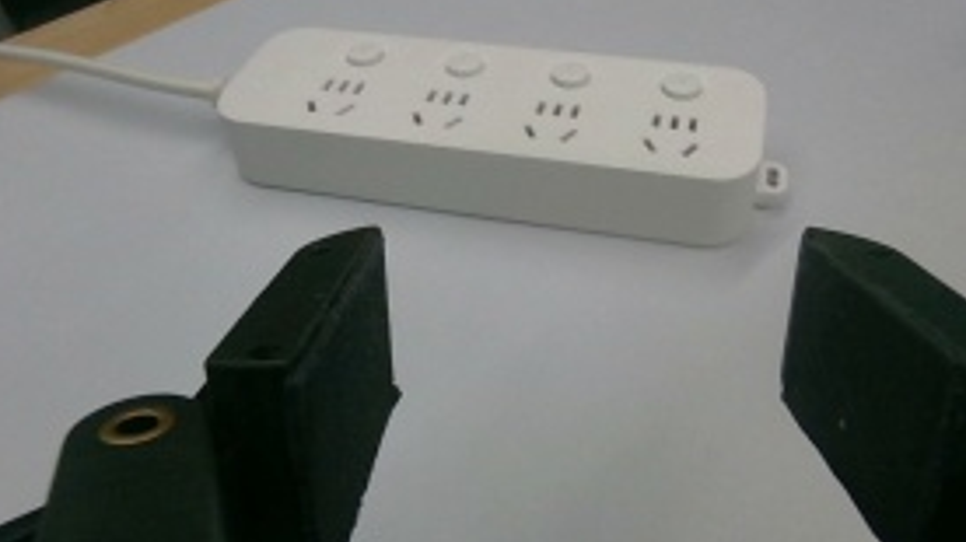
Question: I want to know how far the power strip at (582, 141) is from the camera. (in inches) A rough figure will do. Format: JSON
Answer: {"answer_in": 10}

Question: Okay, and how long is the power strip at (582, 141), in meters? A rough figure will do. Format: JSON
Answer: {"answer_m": 0.20}

